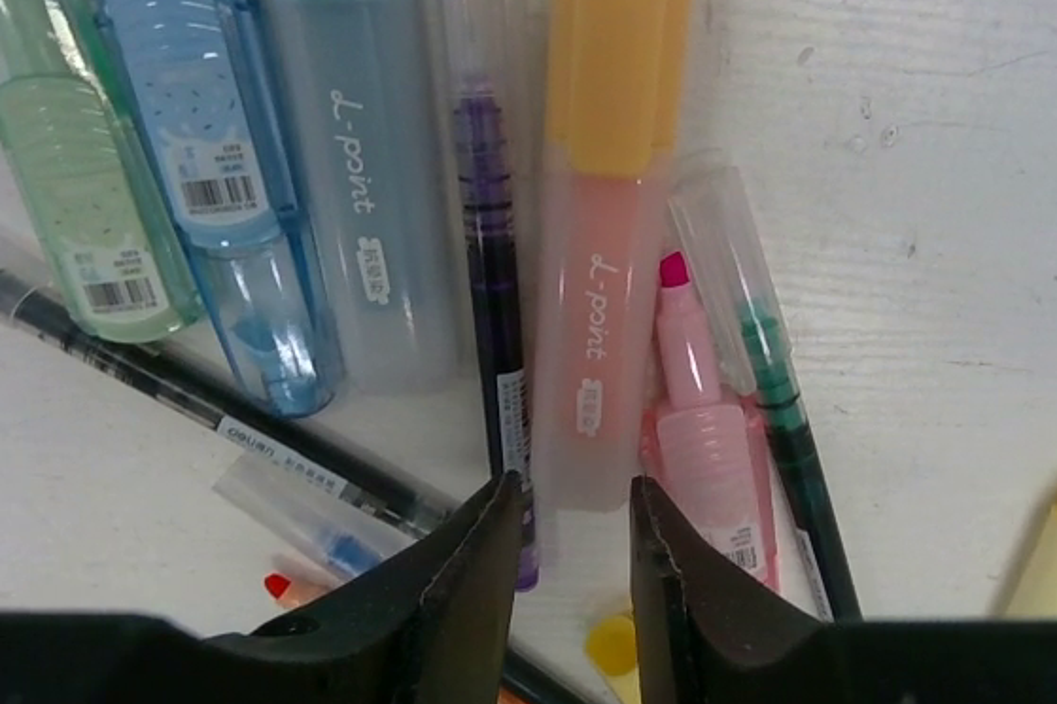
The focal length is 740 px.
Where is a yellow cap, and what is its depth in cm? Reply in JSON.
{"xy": [619, 0], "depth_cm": 11.9}
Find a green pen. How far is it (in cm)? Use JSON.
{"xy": [711, 214], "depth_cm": 14.3}
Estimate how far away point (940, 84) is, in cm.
13.7
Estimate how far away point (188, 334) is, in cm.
15.9
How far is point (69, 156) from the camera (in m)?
0.133
